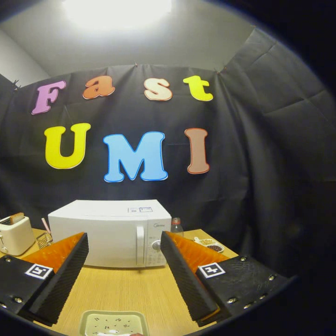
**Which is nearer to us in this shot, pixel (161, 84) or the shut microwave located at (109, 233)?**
The shut microwave located at (109, 233)

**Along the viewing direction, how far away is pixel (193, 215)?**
About 83.8 centimetres

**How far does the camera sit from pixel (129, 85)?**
About 85.4 centimetres

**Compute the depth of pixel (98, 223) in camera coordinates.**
About 37.9 centimetres

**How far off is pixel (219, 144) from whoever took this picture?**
About 90.2 centimetres

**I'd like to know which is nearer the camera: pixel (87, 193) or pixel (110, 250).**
Pixel (110, 250)

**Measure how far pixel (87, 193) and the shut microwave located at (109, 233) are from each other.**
About 45.9 centimetres

